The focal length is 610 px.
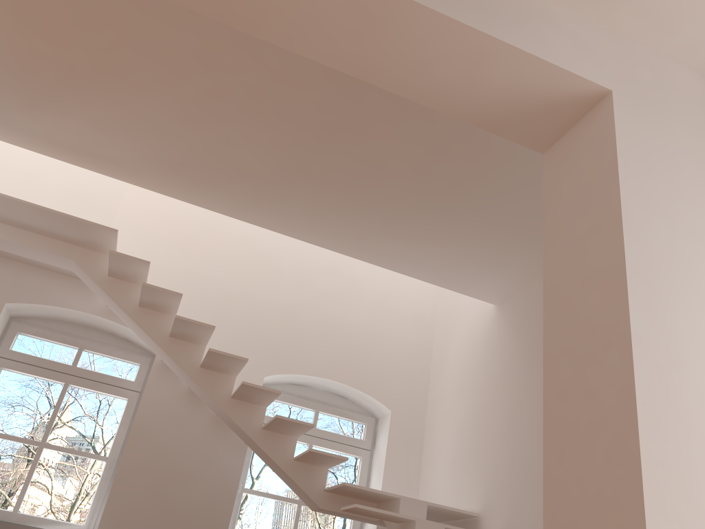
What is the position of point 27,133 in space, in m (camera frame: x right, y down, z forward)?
(-2.31, -0.93, 4.35)

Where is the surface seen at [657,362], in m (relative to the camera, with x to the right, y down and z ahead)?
(1.06, 0.34, 2.12)

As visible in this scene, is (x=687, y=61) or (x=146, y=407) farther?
(x=146, y=407)

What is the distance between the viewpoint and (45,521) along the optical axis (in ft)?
16.0

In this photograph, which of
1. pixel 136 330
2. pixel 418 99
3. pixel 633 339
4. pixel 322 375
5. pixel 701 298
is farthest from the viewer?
pixel 322 375

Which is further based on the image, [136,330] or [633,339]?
[136,330]

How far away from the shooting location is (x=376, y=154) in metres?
3.95

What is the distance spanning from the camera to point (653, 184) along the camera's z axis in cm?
253

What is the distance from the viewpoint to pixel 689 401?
2094 mm

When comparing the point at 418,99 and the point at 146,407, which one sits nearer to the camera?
the point at 418,99

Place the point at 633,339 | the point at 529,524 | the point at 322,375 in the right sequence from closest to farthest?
1. the point at 633,339
2. the point at 529,524
3. the point at 322,375

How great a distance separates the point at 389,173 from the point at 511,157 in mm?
802

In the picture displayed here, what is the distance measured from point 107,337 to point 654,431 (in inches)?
194

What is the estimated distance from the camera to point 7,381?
6797mm

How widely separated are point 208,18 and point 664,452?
2.88 meters

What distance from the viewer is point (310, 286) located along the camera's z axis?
6.27 meters

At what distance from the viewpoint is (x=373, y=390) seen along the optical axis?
19.8ft

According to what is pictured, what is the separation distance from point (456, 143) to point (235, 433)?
10.6 feet

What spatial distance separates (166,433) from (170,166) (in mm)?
2291

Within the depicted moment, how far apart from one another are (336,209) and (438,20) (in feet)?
7.06

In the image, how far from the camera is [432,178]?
407 cm

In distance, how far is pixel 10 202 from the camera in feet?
14.7

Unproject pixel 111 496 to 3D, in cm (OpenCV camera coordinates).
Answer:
(-191, 184, 484)
